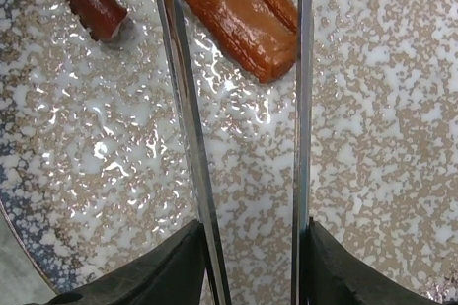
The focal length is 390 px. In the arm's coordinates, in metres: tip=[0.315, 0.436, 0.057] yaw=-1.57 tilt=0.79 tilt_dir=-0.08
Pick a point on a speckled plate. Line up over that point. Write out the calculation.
Speckled plate: at (445, 90)
Spot straight below the gripper: (251, 212)
Error right in the picture ~ 0.093 m
Error up in the picture ~ 0.057 m
Picture right, in the arm's axes = (cos(yaw), sin(yaw)) = (cos(-1.57), sin(-1.57)) = (0.001, -1.000)
Picture up, in the arm's axes = (-sin(yaw), cos(yaw)) = (1.000, 0.001)
Move = error right * picture right + error up * picture up = 0.093 * (0.001, -1.000) + 0.057 * (1.000, 0.001) = (0.057, -0.093) m
Target = tip + move = (0.315, 0.436) + (0.057, -0.093) = (0.372, 0.343) m
Distance to move = sqrt(0.057**2 + (-0.093)**2) = 0.109 m
Already lined up (within 0.02 m)? 0.109 >= 0.02, so no
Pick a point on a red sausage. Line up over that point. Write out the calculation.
Red sausage: at (99, 11)
Spot straight below the gripper: (251, 212)
Error right in the picture ~ -0.059 m
Error up in the picture ~ 0.083 m
Picture right, in the arm's axes = (cos(yaw), sin(yaw)) = (cos(-1.57), sin(-1.57)) = (0.001, -1.000)
Picture up, in the arm's axes = (-sin(yaw), cos(yaw)) = (1.000, 0.001)
Move = error right * picture right + error up * picture up = -0.059 * (0.001, -1.000) + 0.083 * (1.000, 0.001) = (0.083, 0.059) m
Target = tip + move = (0.315, 0.436) + (0.083, 0.059) = (0.398, 0.495) m
Distance to move = sqrt(0.083**2 + 0.059**2) = 0.102 m
Already lined up (within 0.02 m)? 0.102 >= 0.02, so no
